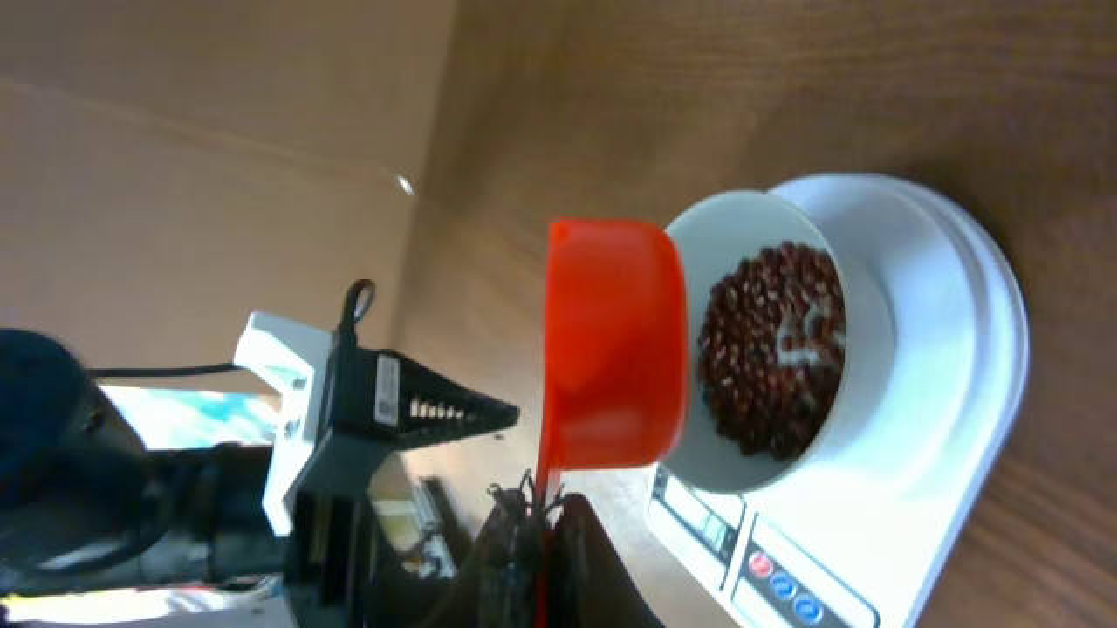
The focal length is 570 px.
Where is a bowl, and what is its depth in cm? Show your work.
Location: (742, 220)
Edge pixels: (777, 481), (781, 198)
Apparent size = √((781 - 777)² + (481 - 198)²) = 283 px
Real size ≈ 11.0 cm
Distance from the camera = focal length · real size / apparent size = 570 · 11.0 / 283 = 22.2 cm
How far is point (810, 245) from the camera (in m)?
0.239
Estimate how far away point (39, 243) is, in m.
0.778
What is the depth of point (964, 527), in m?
0.217
